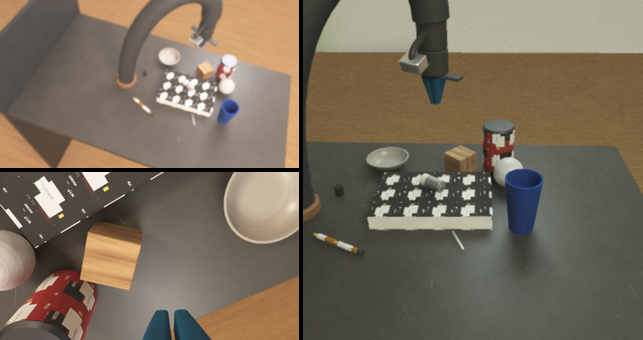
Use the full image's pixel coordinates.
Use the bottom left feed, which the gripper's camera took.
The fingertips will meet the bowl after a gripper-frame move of 12.1 centimeters right, 3.6 centimeters up and 16.8 centimeters forward.
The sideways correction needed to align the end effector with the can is 10.0 centimeters left.
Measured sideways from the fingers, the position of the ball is 14.7 centimeters left.
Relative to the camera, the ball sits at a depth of 23.0 centimeters.
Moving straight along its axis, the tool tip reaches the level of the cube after 11.6 centimeters.
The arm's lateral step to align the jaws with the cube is 4.9 centimeters left.
